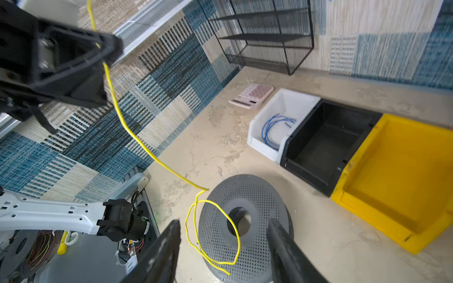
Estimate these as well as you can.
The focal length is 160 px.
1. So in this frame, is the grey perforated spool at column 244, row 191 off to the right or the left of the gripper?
right
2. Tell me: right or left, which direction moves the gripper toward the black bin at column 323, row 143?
right
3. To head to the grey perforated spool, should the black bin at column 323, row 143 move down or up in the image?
down
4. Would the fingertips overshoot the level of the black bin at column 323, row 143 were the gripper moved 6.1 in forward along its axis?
no
